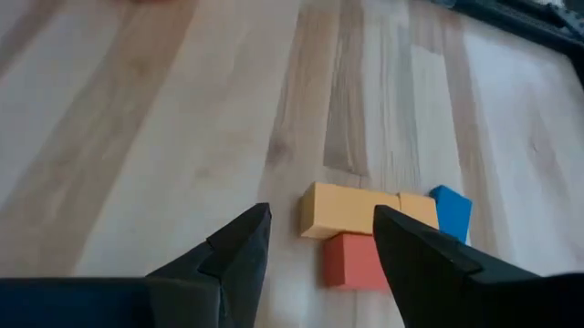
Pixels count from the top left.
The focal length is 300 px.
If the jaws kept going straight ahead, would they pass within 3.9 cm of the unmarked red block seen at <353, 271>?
No
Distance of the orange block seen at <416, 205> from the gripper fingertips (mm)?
roughly 112 mm
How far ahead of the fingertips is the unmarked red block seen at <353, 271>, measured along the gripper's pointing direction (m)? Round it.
That'd be 0.04 m.
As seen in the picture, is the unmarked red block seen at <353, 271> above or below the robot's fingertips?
The unmarked red block seen at <353, 271> appears below the robot's fingertips in the picture.
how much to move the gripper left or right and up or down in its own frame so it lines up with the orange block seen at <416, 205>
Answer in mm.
Go 69 mm right and 38 mm down.
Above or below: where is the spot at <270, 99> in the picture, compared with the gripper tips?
The spot at <270, 99> appears above the gripper tips in the picture.
